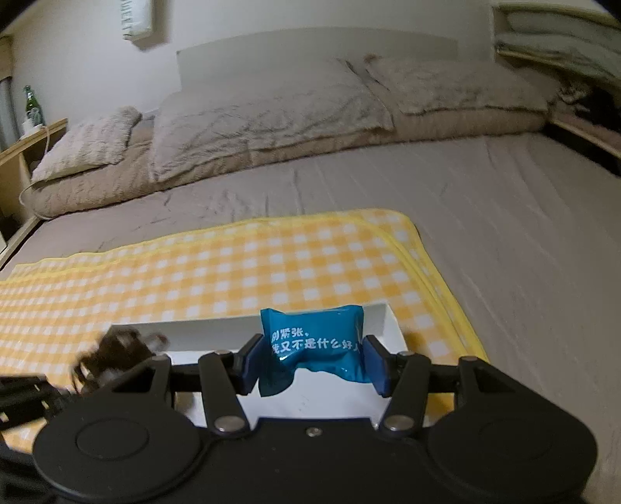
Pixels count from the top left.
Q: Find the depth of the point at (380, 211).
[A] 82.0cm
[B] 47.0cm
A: [B]
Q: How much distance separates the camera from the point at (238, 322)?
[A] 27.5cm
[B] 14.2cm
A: [A]
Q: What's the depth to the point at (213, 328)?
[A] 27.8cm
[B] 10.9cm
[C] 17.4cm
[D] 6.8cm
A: [A]
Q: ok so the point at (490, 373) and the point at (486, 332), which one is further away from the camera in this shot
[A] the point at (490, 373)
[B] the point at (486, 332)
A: [B]
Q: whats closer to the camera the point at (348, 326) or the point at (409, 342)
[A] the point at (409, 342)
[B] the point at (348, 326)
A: [B]
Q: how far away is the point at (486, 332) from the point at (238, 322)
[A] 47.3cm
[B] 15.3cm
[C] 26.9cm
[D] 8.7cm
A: [C]
